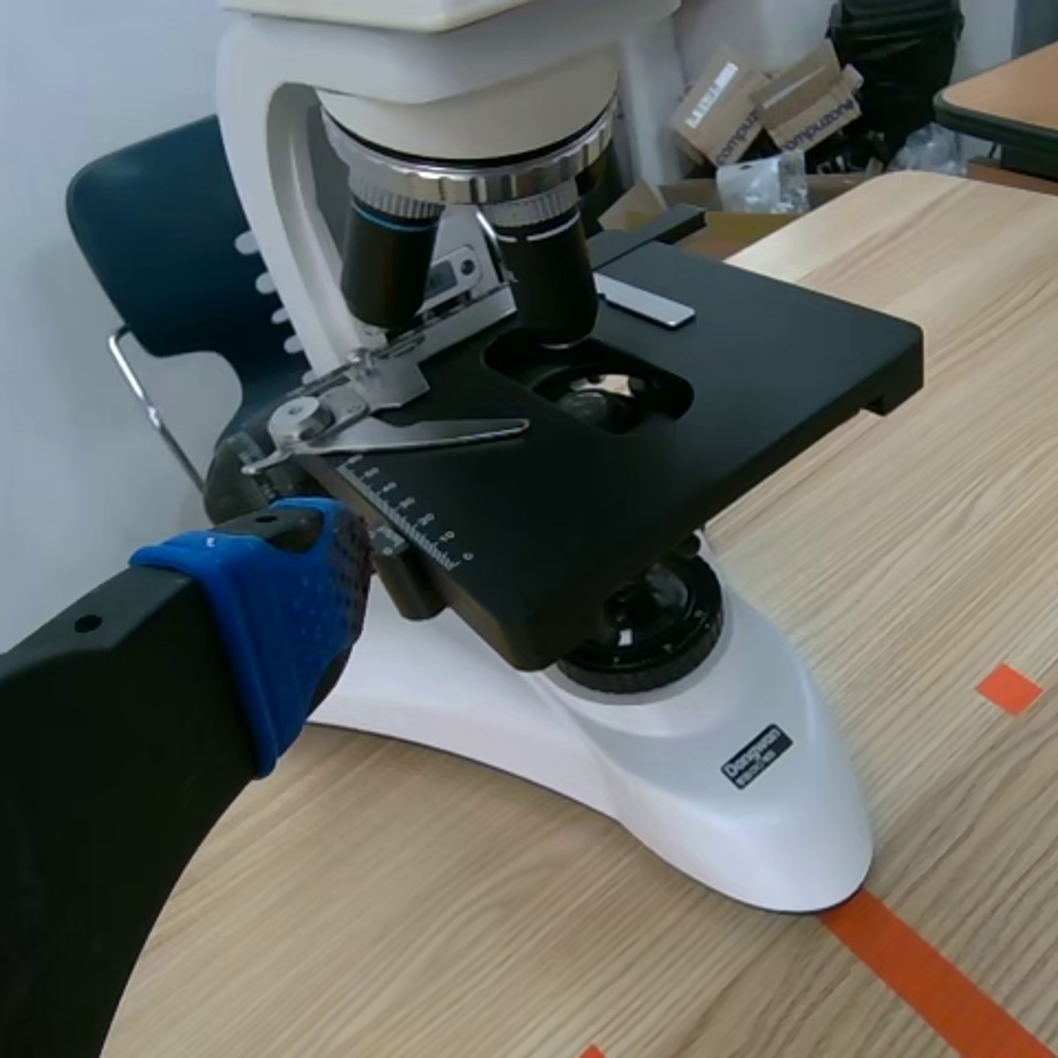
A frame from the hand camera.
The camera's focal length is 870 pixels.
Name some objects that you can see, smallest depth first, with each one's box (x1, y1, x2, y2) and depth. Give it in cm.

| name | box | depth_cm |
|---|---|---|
| white microscope | [218, 0, 921, 913] | 22.3 |
| orange tape | [822, 890, 1054, 1058] | 27.8 |
| orange tape | [976, 663, 1043, 716] | 34.8 |
| dark blue chair | [66, 117, 309, 492] | 100.0 |
| clear plastic bag | [716, 152, 809, 214] | 177.3 |
| cardboard box | [672, 46, 767, 165] | 185.2 |
| cardboard box | [754, 40, 862, 150] | 187.5 |
| black plastic bag | [831, 0, 963, 161] | 190.7 |

